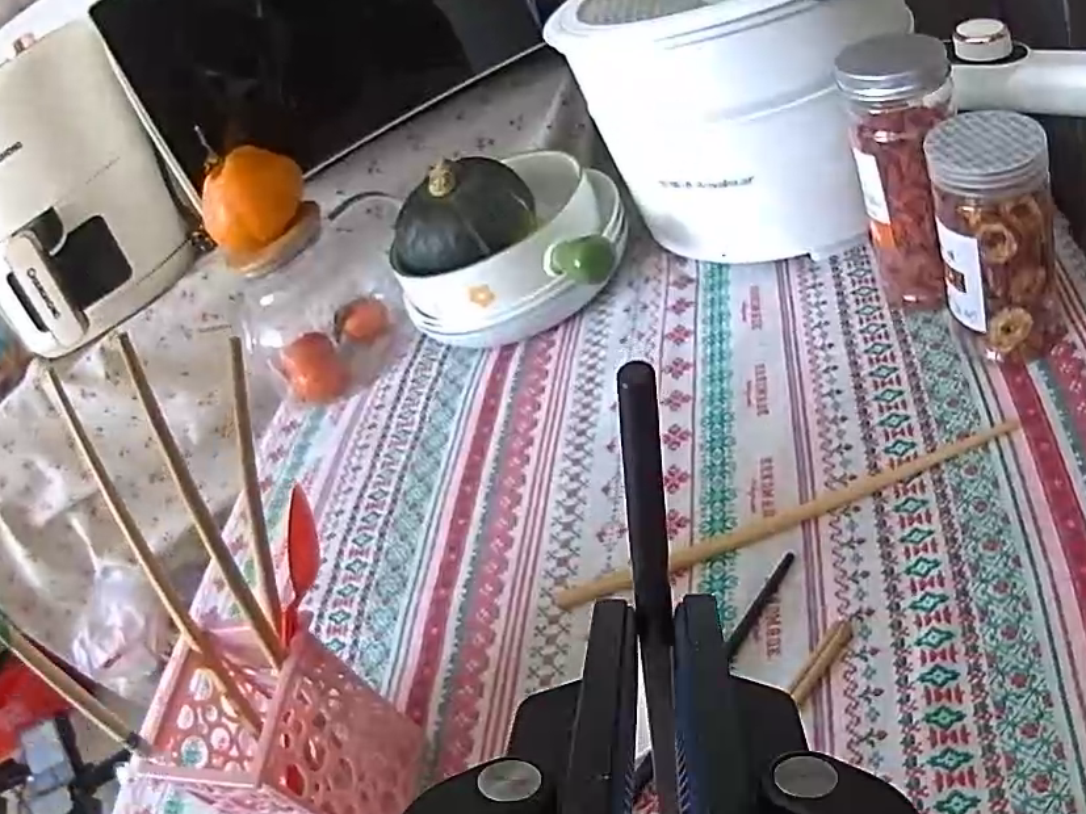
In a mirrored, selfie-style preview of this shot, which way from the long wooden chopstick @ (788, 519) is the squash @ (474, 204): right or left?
Right.

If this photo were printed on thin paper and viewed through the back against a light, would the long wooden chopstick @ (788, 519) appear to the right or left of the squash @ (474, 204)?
Left.

